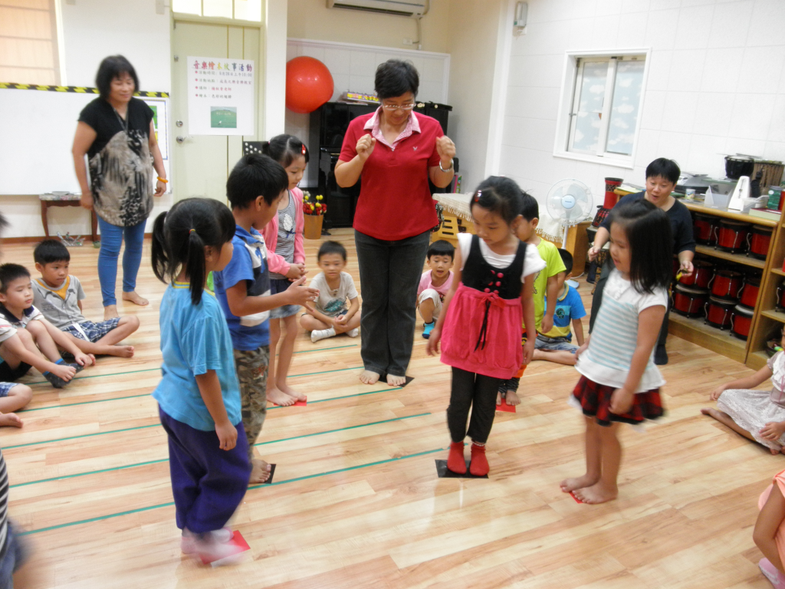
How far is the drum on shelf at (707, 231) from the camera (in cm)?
402.0
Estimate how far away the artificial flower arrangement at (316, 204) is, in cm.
617.2
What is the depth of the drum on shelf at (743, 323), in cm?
380.1
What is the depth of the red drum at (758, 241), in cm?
366.4
